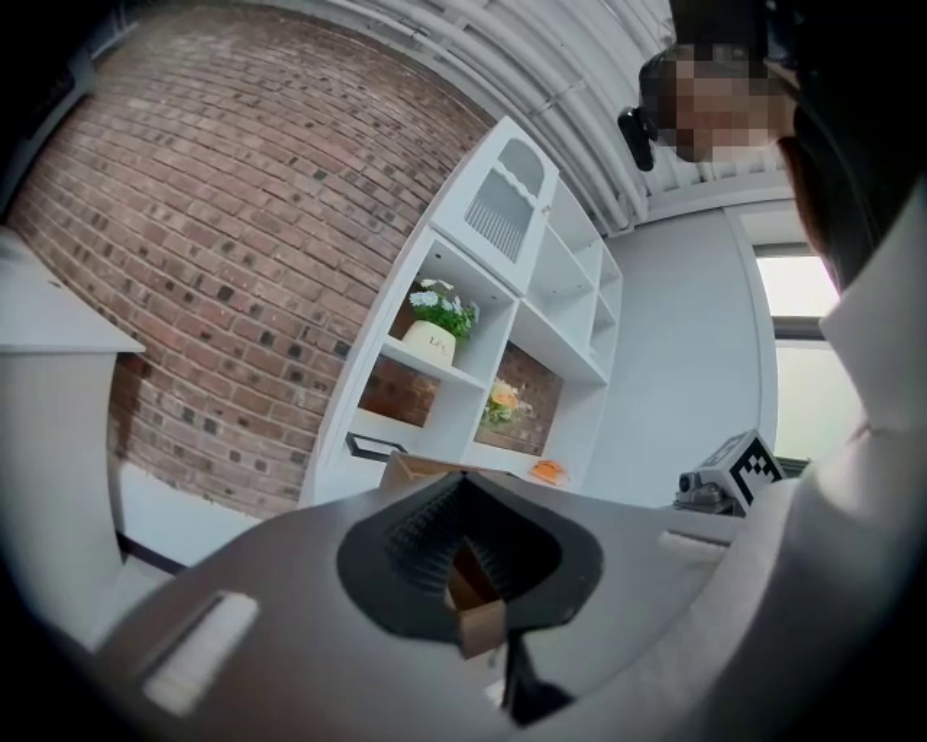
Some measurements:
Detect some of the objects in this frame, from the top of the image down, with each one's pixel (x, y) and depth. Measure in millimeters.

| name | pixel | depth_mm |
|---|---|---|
| white shelf cabinet | [504, 228] | 515 |
| white flower pot | [428, 339] | 467 |
| orange flower bouquet | [503, 402] | 581 |
| black picture frame | [355, 442] | 449 |
| brown cardboard box | [400, 468] | 191 |
| orange object | [549, 471] | 881 |

